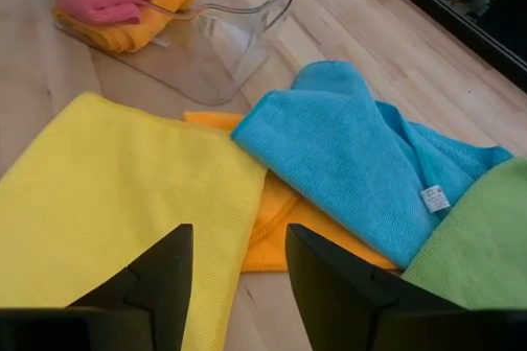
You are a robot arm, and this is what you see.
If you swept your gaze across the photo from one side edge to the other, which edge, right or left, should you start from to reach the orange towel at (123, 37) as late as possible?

right

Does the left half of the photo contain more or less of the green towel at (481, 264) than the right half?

less

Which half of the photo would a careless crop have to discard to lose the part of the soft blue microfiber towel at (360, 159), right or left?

right

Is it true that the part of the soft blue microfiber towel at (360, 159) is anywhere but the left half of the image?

yes

